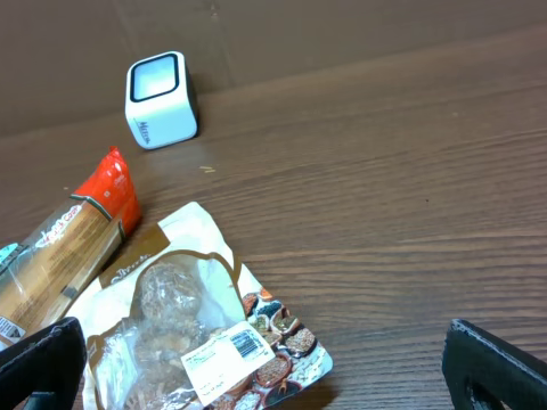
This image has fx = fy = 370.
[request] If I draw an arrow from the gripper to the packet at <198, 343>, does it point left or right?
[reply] left
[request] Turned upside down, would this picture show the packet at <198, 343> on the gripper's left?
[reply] no
